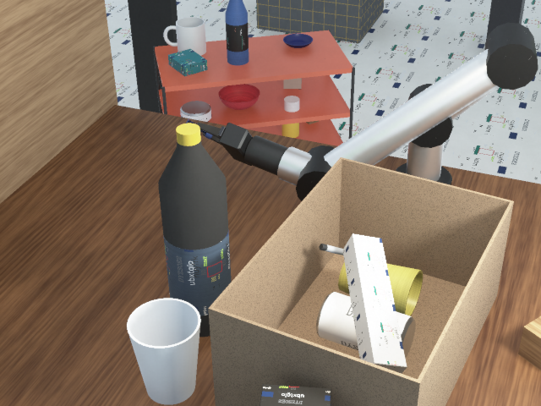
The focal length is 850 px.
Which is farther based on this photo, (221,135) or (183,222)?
(221,135)

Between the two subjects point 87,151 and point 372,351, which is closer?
point 372,351

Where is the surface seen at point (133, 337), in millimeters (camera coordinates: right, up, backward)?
(-167, -164, -1035)

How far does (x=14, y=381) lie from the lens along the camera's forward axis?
113.4cm

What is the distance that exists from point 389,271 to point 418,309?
8.4 cm

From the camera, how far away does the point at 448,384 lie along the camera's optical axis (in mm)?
1065

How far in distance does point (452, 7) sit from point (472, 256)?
3.494 m

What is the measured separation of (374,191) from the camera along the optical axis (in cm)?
126.7

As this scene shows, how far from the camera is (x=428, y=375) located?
92.7cm

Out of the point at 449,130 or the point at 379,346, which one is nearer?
the point at 379,346

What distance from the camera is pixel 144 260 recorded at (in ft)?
4.415

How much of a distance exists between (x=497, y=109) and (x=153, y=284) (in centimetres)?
256.9

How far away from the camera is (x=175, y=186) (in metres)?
1.070

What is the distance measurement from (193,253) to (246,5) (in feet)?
11.850

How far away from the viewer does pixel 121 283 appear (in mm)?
1298

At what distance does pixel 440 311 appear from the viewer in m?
1.232

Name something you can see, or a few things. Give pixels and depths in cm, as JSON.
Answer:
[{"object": "bottle", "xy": [194, 224], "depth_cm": 108.9}]

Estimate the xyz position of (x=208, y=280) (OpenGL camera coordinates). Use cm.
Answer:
(-8.4, -10.4, -114.4)
